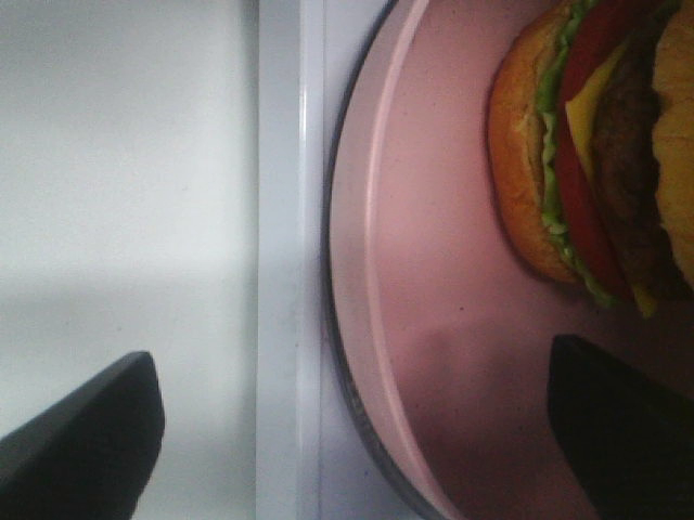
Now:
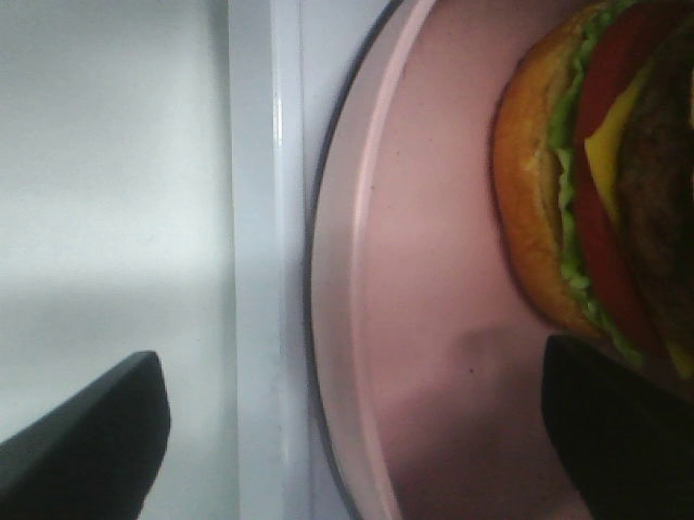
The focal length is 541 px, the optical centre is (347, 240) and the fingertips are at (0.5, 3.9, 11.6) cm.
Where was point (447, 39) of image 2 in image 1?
[451, 16]
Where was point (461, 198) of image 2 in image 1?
[458, 157]
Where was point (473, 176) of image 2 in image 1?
[471, 138]
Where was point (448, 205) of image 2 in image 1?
[447, 162]
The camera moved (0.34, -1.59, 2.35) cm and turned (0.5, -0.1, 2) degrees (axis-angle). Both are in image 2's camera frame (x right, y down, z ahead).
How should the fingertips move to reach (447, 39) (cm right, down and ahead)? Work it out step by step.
Match in image 1: (451, 16)
Lens distortion: small
With the camera's turn undone = (451, 16) rotated by (-0.5, 0.1, -2) degrees = (444, 18)
Disparity in y = 18 - 39 = -21 px
Pixels from centre = 18 - 240 = -222 px
Depth = (focal length · move down - pixels from centre · move ahead) / disparity = (541 · (-1.59) - (-222) · 2.35) / (-21) = (-860.19 - (-521.7)) / (-21) = -338.49 / (-21) = 16.1 cm
Right of the camera = (x - centre x) · depth / focal length = (447 - 347) · 16.1 / 541 = 3.0 cm
Down from the camera = (y - centre y) · depth / focal length = (39 - 240) · 16.1 / 541 = -6.0 cm
From the fingertips = (right, down, depth) - fingertips = (3.0, -6.0, 16.1) - (0.5, 3.9, 11.6) = (2.5, -9.9, 4.5) cm
If I closed now, would that point be between the fingertips? no
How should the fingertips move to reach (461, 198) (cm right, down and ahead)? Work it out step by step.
Match in image 1: (458, 157)
Lens distortion: small
With the camera's turn undone = (458, 157) rotated by (-0.5, 0.1, -2) degrees = (456, 158)
Disparity in y = 158 - 198 = -40 px
Pixels from centre = 158 - 240 = -82 px
Depth = (focal length · move down - pixels from centre · move ahead) / disparity = (541 · (-1.59) - (-82) · 2.35) / (-40) = (-860.19 - (-192.7)) / (-40) = -667.49 / (-40) = 16.7 cm
Right of the camera = (x - centre x) · depth / focal length = (461 - 347) · 16.7 / 541 = 3.5 cm
Down from the camera = (y - centre y) · depth / focal length = (198 - 240) · 16.7 / 541 = -1.3 cm
From the fingertips = (right, down, depth) - fingertips = (3.5, -1.3, 16.7) - (0.5, 3.9, 11.6) = (3.0, -5.2, 5.1) cm
If I closed now, would that point be between the fingertips? no
